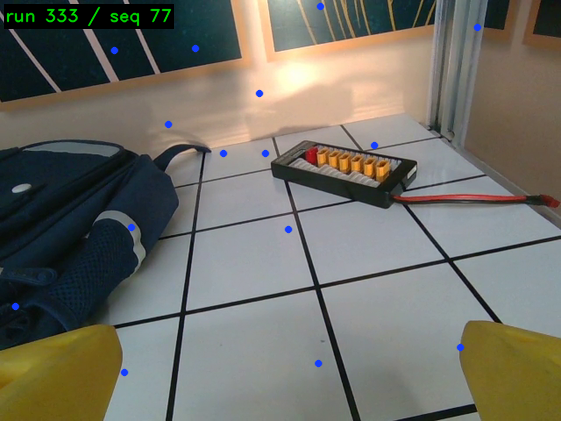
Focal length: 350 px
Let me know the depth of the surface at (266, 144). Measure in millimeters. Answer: Roughly 479 mm.
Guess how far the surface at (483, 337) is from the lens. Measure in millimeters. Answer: Depth: 83 mm.
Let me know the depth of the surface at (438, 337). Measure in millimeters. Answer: Roughly 207 mm from the viewpoint.
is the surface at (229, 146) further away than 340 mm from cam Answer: yes
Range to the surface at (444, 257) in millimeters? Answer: Estimated at 259 mm.
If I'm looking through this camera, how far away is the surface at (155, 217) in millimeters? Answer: Somewhere near 295 mm.
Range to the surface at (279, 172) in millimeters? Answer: Looks like 391 mm.
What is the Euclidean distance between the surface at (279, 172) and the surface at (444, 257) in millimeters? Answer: It's about 198 mm.
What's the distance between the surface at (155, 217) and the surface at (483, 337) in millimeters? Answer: It's about 264 mm.
